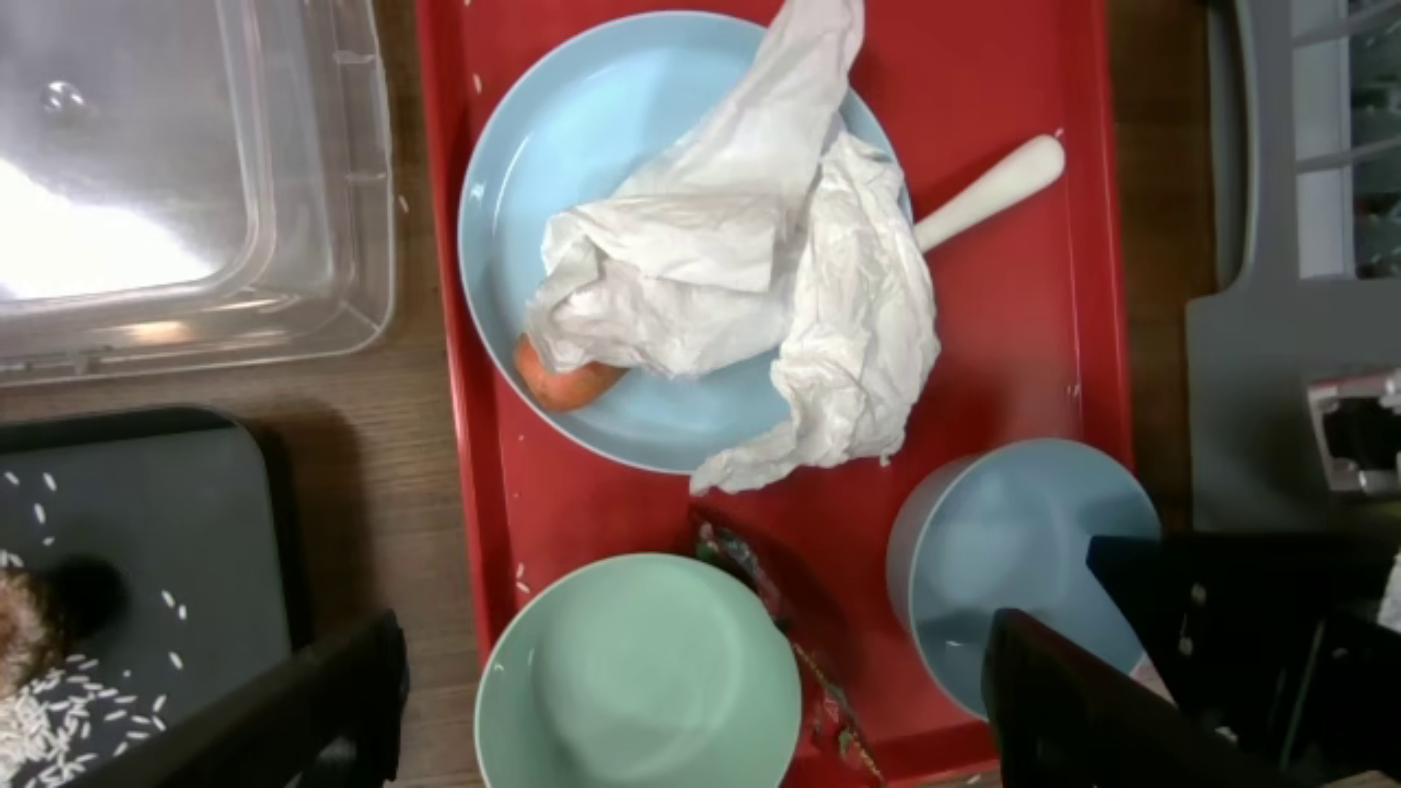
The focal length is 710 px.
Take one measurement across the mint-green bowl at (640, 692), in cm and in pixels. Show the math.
Actual size ≈ 11.4 cm
Edges: (484, 670), (795, 670)
Size in the image = 795 - 484 = 311 px
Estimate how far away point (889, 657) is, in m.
0.324
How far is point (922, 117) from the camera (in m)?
0.321
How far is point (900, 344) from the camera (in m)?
0.274
